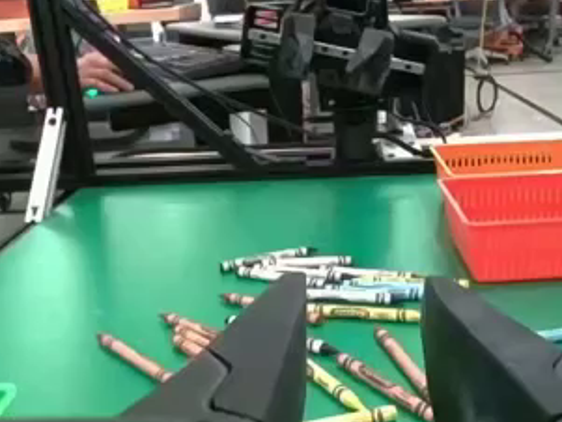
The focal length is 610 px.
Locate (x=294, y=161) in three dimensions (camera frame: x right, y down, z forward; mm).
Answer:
(19, -70, 842)

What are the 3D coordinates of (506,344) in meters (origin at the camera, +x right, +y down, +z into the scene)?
(0.029, 0.017, 0.075)

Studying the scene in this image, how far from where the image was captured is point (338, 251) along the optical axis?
24.25 inches

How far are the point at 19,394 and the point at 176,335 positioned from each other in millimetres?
116

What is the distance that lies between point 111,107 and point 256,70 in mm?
373

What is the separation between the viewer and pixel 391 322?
471mm

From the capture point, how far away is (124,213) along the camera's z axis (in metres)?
0.757

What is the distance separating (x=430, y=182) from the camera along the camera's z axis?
78.3cm

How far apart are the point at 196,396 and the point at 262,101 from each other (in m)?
1.262

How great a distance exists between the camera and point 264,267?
574 mm

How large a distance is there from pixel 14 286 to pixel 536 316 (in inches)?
18.85

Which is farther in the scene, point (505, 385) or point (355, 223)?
point (355, 223)

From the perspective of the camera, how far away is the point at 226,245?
647 mm

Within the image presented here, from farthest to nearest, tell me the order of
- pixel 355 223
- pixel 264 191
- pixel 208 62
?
1. pixel 208 62
2. pixel 264 191
3. pixel 355 223

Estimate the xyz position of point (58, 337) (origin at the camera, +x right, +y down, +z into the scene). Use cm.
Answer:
(-18.1, 10.3, 49.9)

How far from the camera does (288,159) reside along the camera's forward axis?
85.6 cm

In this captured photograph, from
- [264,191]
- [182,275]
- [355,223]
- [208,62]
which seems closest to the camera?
[182,275]

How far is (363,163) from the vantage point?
82.7 cm

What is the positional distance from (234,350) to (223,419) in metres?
0.017

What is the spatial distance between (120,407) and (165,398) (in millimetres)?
374

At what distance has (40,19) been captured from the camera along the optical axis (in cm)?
76.5

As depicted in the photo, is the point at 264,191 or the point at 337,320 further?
the point at 264,191

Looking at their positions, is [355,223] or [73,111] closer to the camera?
[355,223]
